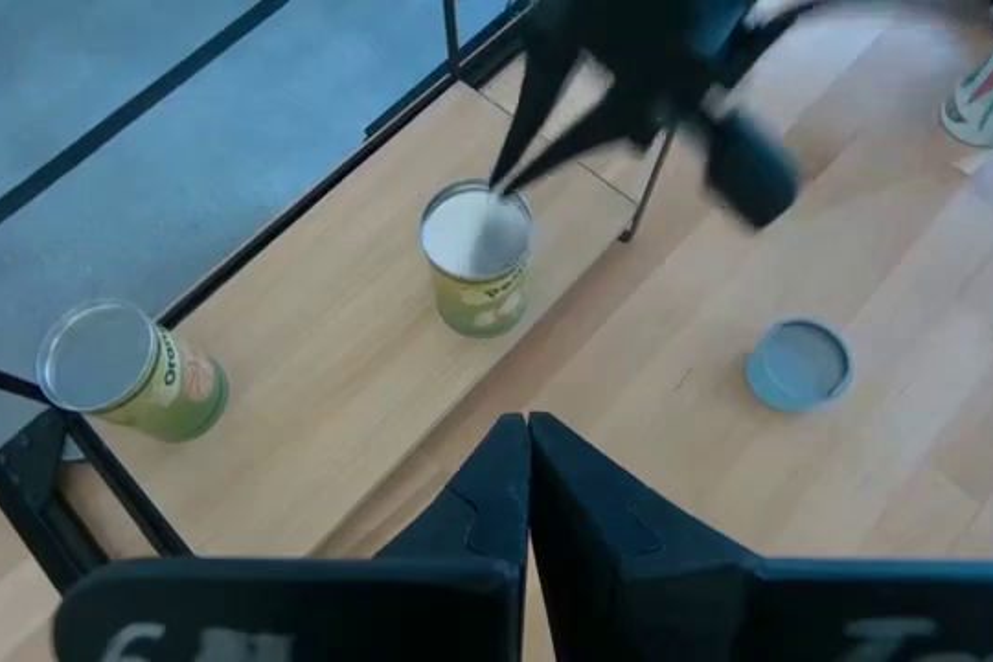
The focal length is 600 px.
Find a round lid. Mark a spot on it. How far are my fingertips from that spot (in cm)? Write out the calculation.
Where the fingertips would meet: pixel (520, 441), depth ~ 11.0 cm
Round lid: pixel (98, 348), depth ~ 34.6 cm
Forward = object depth - fingertip depth = 34.6 - 11.0 = 23.6 cm
Right of the fingertips ~ -22.5 cm
Down from the fingertips ~ -1.3 cm
Straight-line distance = sqrt(forward**2 + right**2 + down**2) = sqrt(23.6**2 + (-22.5)**2 + (-1.3)**2) = 32.6 cm
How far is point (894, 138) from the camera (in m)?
0.534
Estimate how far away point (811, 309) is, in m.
0.478
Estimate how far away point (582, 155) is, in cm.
28.0
